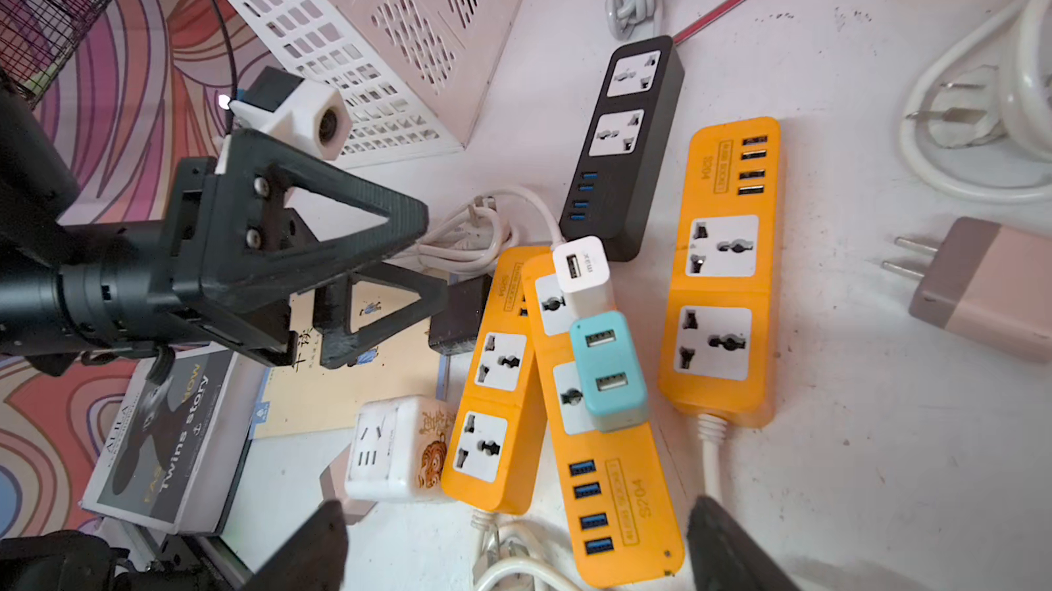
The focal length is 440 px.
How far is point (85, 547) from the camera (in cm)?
32.1
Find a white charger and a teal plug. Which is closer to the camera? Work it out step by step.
White charger: pixel (404, 426), depth: about 27.2 cm
Teal plug: pixel (615, 394), depth: about 18.2 cm
Depths: 18.2 < 27.2
Closer: teal plug
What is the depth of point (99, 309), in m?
0.191
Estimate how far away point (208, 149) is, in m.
0.626
